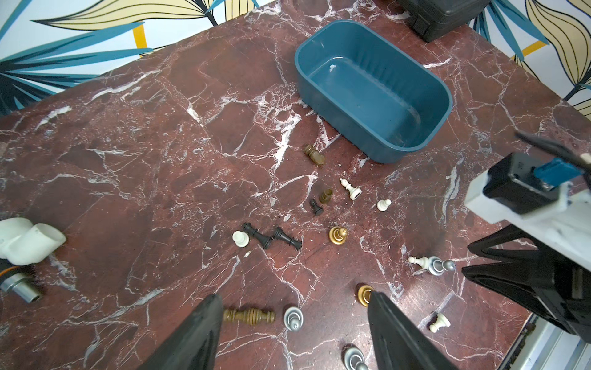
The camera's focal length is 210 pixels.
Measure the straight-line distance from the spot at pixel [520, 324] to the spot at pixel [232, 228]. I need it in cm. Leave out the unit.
42.2
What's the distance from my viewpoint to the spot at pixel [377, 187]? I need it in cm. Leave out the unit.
34.0
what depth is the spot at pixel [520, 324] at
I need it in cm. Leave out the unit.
28.6
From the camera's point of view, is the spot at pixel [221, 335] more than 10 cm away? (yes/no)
Yes
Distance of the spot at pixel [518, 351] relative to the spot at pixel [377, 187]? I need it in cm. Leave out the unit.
27.4
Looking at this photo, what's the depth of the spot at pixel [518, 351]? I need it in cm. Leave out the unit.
28.0
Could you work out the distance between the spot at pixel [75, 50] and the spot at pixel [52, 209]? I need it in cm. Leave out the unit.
25.0
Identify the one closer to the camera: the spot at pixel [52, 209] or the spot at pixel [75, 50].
spot at pixel [52, 209]
